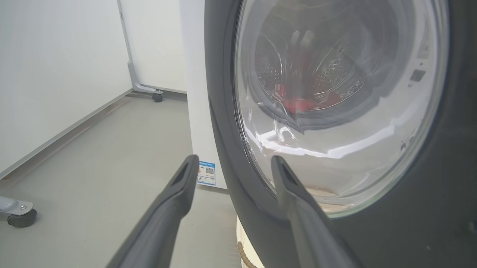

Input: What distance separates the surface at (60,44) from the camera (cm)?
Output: 62.3
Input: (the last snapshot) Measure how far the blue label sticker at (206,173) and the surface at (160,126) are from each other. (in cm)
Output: 45.4
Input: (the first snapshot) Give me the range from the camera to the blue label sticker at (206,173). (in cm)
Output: 56.7
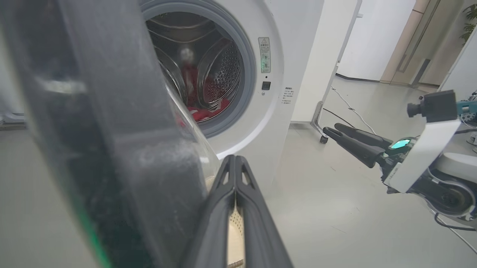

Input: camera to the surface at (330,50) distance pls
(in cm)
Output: 99.2
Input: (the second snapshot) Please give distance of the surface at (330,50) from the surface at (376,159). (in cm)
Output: 99.2
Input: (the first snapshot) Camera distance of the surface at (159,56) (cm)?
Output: 91.9
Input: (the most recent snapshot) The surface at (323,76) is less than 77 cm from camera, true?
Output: No.
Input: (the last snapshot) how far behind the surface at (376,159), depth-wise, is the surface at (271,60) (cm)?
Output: 22.2
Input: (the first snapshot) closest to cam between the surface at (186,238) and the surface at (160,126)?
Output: surface at (186,238)
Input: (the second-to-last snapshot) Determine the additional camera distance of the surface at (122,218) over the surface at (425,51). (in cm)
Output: 20.6
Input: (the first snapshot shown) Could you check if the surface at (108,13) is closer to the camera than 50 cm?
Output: No.
